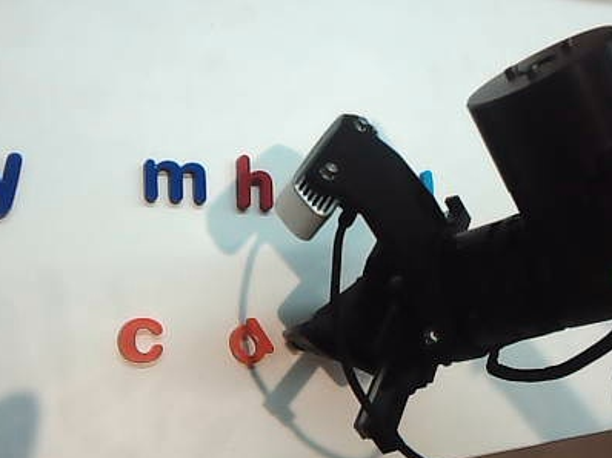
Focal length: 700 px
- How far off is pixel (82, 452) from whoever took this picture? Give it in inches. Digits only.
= 13.8
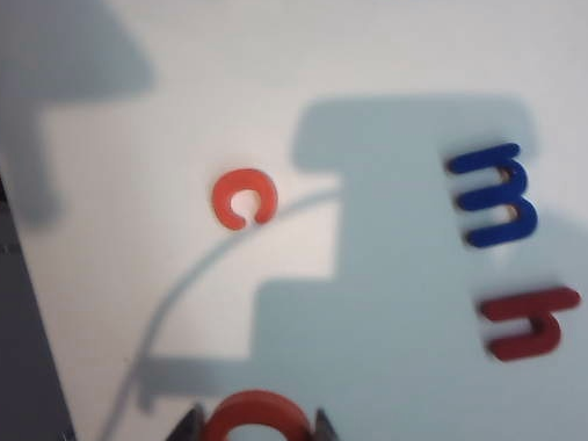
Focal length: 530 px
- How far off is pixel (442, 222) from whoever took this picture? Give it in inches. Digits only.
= 7.5
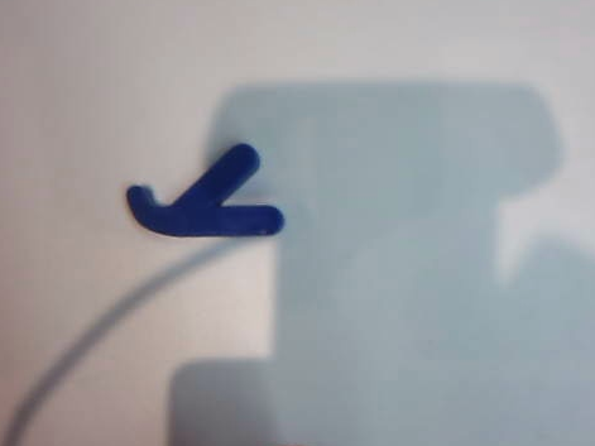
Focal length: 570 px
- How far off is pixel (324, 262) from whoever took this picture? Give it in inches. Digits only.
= 5.5
